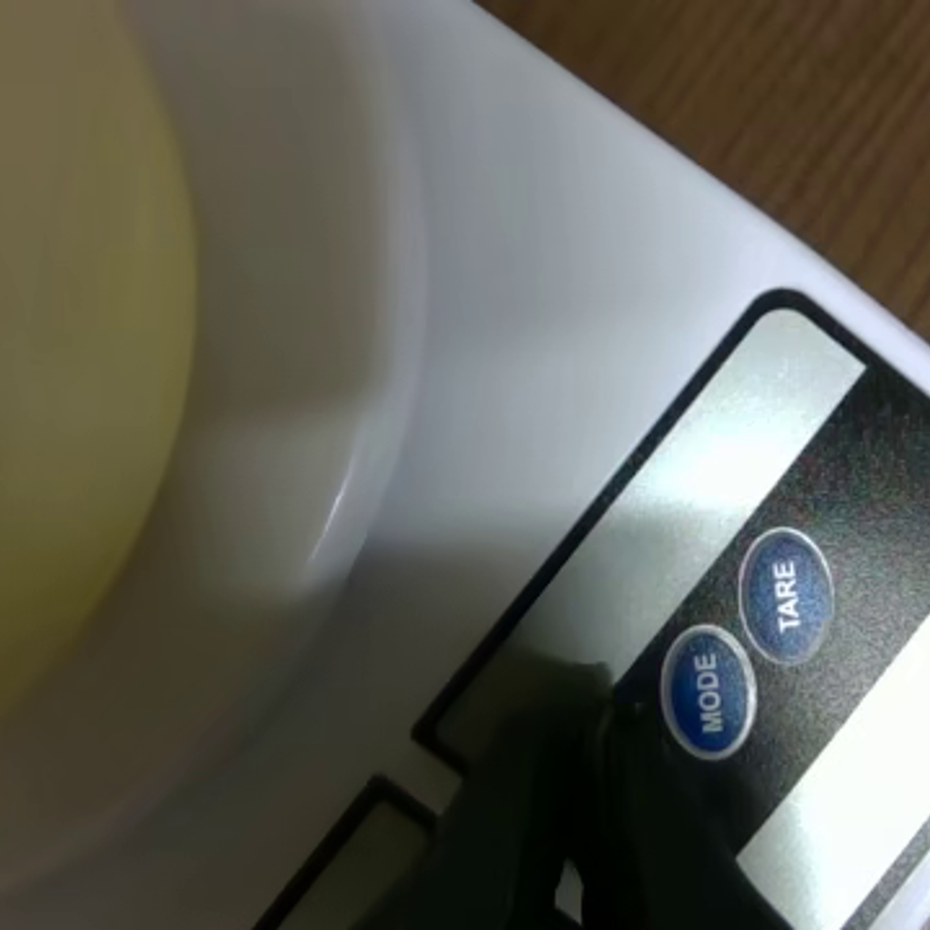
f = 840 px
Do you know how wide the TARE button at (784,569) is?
about 0.4 inches
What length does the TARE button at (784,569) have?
about 0.6 inches
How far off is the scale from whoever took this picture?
about 3.8 inches
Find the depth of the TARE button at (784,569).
about 3.8 inches
